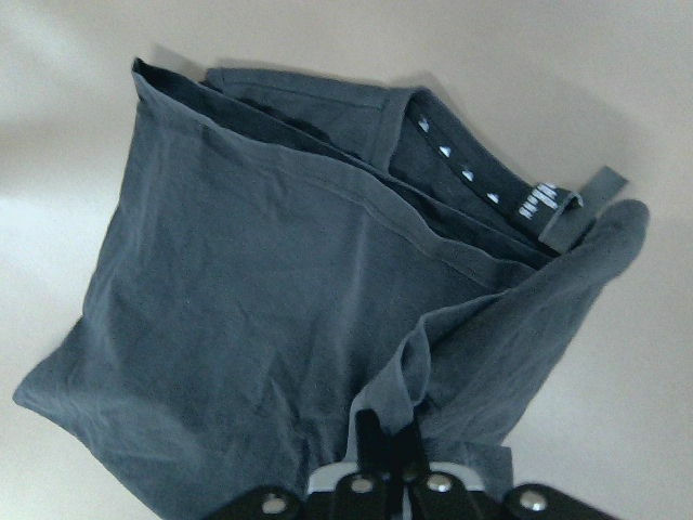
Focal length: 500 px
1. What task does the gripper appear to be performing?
Handling or folding a garment
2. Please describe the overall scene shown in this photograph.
A dark blue-grey garment lies partly folded and rumpled on a plain, pale surface. Its neckline, with a label and small white printed marks inside, is visible toward the top. A dark gripper with metallic fasteners reaches in from the bottom edge and meets the fabric.
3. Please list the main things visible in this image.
A dark garment with a label, a gripper, and a pale surface
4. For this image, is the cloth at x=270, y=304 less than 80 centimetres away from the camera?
yes
